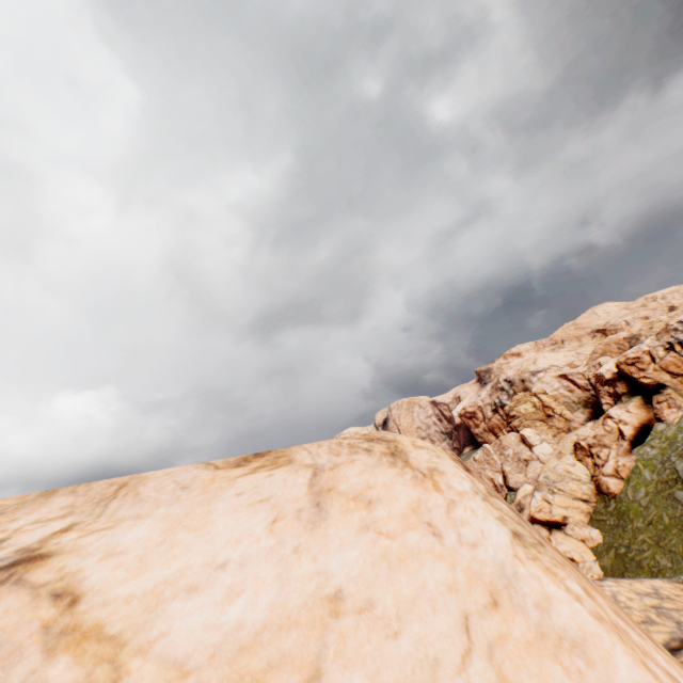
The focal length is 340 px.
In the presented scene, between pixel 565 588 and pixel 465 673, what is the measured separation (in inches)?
67.8

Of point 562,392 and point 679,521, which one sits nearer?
point 679,521

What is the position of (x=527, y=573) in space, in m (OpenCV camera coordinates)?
(2.11, 2.63, 3.87)

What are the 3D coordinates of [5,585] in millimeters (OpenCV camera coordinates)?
(-3087, 2243, 3141)

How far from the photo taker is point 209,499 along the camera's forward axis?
441 cm

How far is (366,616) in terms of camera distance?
321cm

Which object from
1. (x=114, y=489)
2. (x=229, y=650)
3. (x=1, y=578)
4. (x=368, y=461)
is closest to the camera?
(x=229, y=650)

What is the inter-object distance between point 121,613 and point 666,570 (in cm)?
3193

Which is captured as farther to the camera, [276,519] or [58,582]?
[276,519]

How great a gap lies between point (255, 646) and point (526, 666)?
7.66ft

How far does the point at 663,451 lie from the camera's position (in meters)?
28.0

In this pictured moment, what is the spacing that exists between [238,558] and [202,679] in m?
1.03

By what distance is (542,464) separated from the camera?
127 ft

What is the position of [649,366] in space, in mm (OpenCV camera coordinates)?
(29132, 2373, 32312)

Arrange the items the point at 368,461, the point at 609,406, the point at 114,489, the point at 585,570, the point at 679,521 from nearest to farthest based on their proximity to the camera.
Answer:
the point at 114,489 → the point at 368,461 → the point at 679,521 → the point at 585,570 → the point at 609,406

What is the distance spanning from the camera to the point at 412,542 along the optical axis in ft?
13.5

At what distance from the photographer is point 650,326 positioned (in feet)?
126

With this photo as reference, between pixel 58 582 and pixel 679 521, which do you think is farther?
pixel 679 521

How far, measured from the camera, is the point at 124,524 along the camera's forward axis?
390cm

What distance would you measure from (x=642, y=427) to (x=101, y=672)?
41137mm

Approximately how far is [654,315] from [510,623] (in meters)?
102

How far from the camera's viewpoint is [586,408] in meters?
40.6

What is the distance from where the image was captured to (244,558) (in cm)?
365
